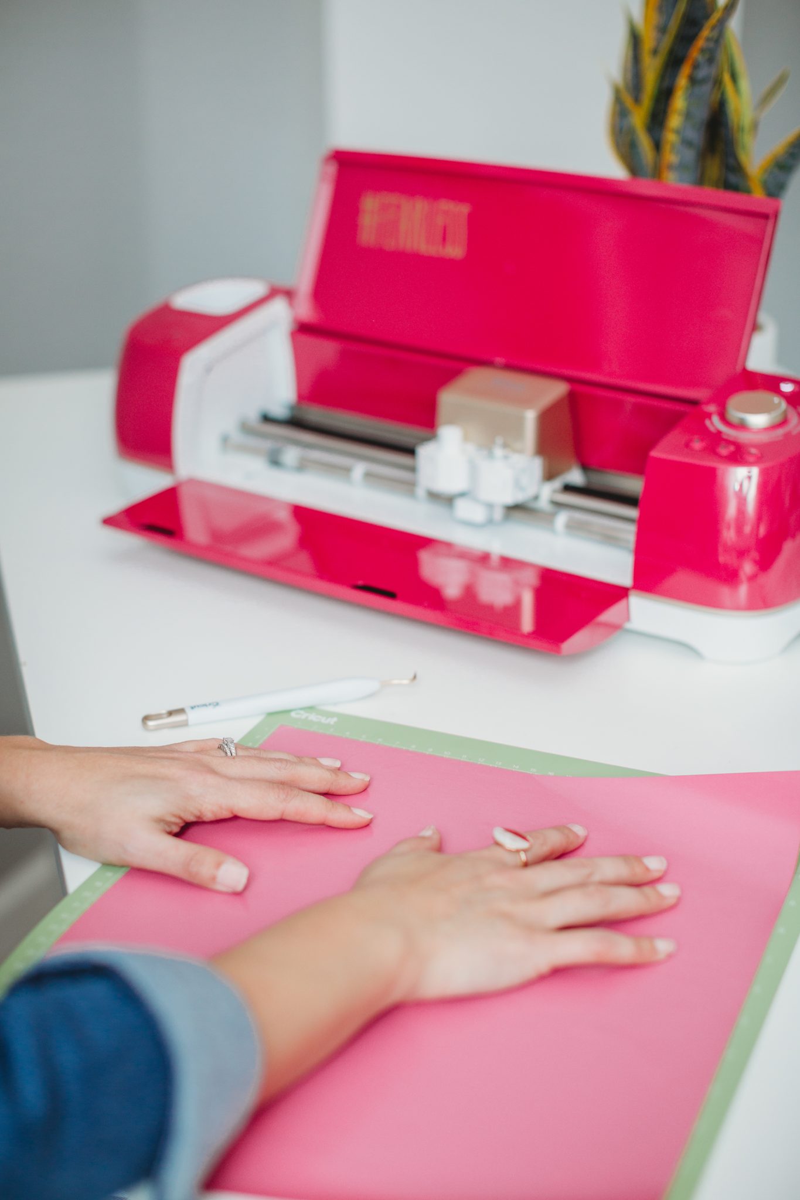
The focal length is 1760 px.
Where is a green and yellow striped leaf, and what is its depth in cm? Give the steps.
Pixel: (741, 94)
Edge pixels: (728, 26), (749, 161)
Size in the image = √((749 - 728)² + (161 - 26)²) = 137 px
Actual size ≈ 11.8 cm
Depth = focal length · actual size / size in the image = 1760 · 11.8 / 137 = 151.6 cm
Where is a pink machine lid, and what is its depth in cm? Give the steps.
Pixel: (540, 269)
Edge pixels: (306, 244), (759, 297)
Size in the image = √((759 - 306)² + (297 - 244)²) = 456 px
Actual size ≈ 35.3 cm
Depth = focal length · actual size / size in the image = 1760 · 35.3 / 456 = 136.2 cm
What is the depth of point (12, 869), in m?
1.62
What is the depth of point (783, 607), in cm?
122.3
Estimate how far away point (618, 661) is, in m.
1.25
